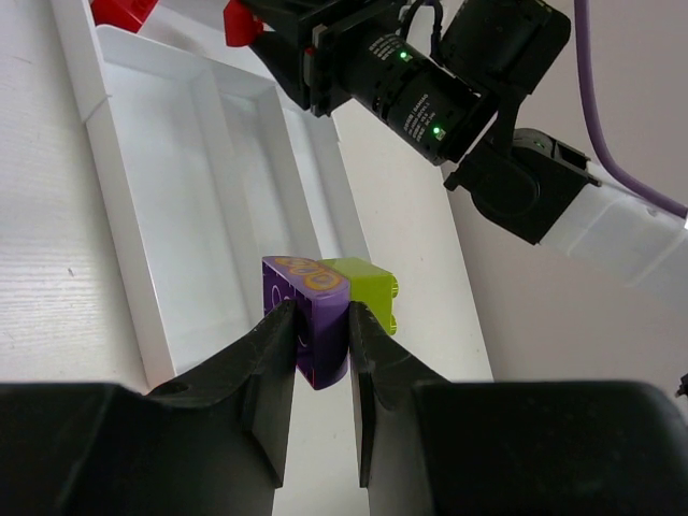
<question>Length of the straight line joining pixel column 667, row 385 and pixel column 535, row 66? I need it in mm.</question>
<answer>625 mm</answer>
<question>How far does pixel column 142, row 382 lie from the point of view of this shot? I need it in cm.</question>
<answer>28.3 cm or so.</answer>
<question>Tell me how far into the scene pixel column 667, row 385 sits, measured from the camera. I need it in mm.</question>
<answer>644 mm.</answer>
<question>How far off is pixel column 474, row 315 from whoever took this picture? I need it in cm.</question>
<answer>I'd say 77.4 cm.</answer>
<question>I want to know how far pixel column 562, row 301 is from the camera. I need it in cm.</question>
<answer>The camera is 73.9 cm from pixel column 562, row 301.</answer>
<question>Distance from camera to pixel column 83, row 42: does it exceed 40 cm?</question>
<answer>no</answer>
